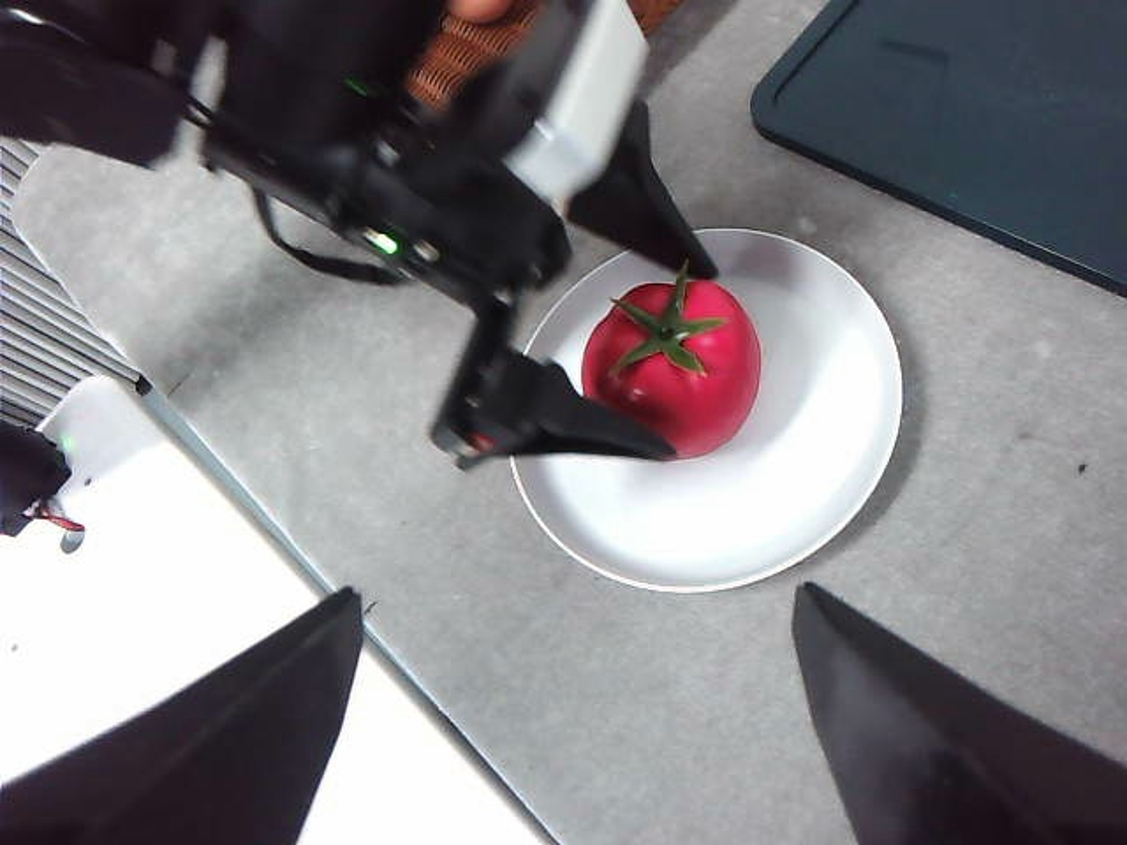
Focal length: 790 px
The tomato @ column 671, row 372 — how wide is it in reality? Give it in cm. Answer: About 7.4 centimetres, judging by the image.
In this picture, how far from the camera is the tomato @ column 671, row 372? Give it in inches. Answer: Maybe 12.8 inches.
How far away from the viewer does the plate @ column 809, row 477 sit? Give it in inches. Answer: Its depth is about 13.8 inches.
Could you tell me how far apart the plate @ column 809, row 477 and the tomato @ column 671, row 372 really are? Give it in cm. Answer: Somewhere around 8.3 centimetres.
